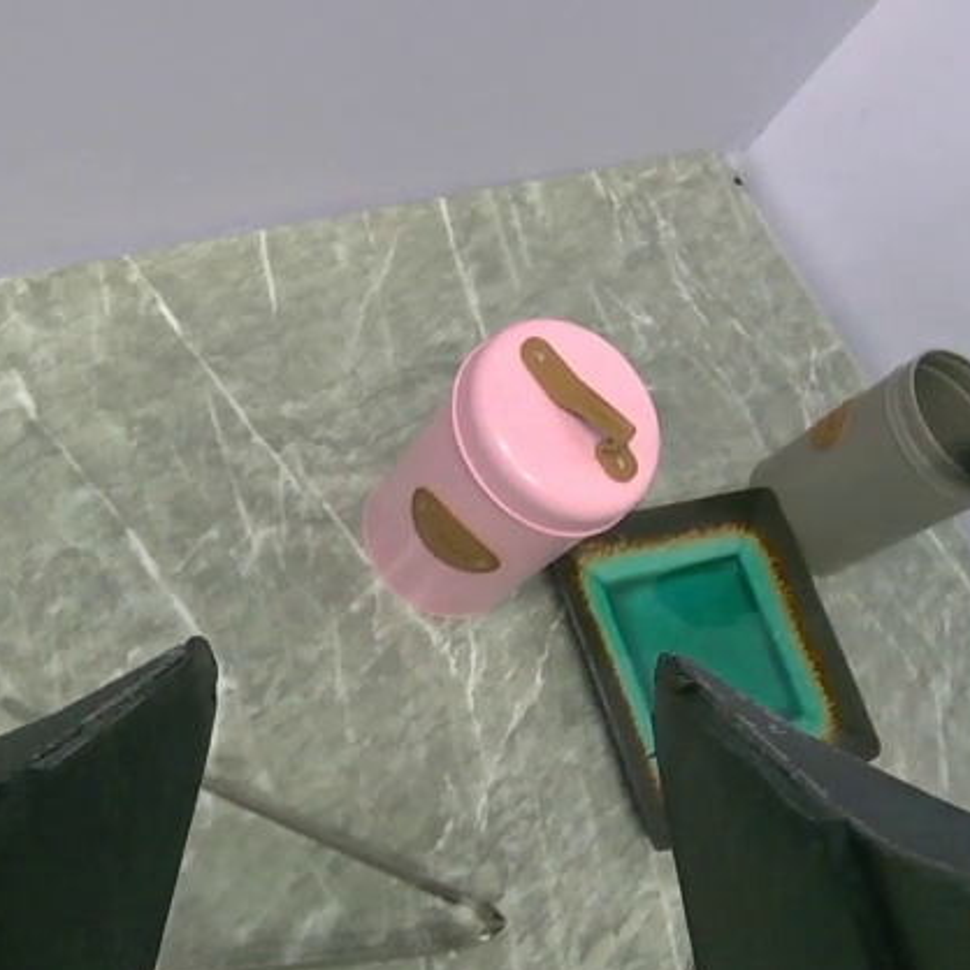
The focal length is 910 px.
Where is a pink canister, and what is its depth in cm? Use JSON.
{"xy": [534, 458], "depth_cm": 41.5}
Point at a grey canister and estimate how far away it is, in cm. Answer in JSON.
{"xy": [871, 476], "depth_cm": 60.1}
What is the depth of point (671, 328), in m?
0.73
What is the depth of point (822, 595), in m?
0.69
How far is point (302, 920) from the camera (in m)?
0.46
